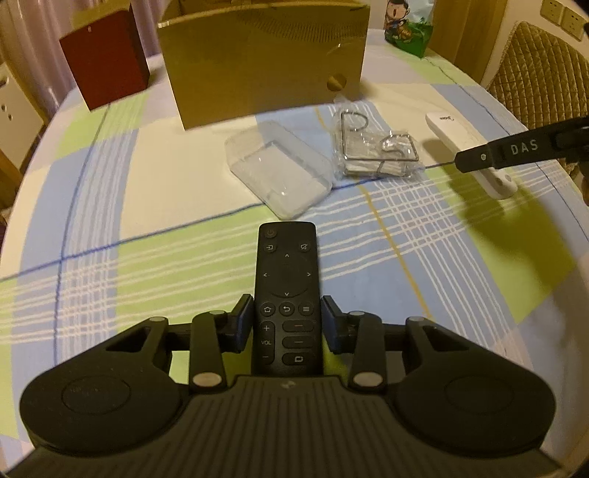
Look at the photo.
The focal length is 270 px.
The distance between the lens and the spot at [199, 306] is 6.8 in.
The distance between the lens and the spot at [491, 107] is 12.9 in.
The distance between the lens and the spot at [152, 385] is 2.1 in.
